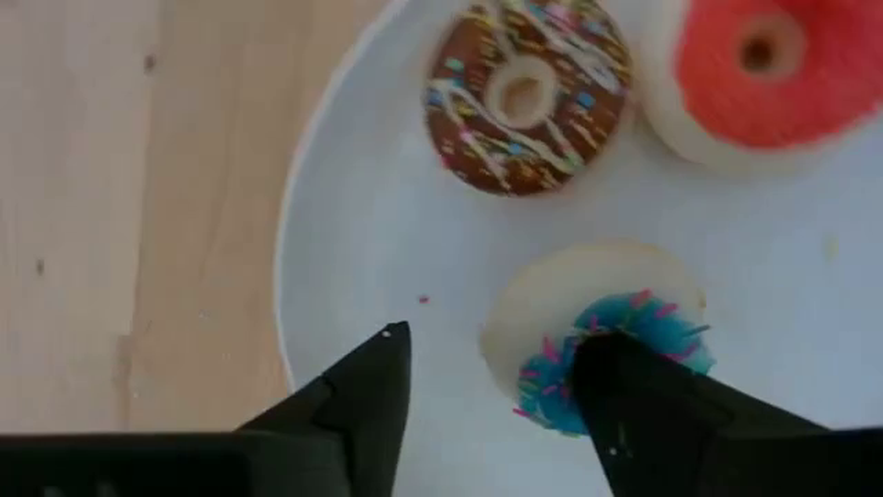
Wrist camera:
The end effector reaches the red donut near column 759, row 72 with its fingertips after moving 5 cm to the right, 6 cm up and 0 cm forward.
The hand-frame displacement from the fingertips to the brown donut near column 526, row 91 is 1 cm to the right, 6 cm up and 1 cm forward.
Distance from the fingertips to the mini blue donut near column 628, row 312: 4 cm.
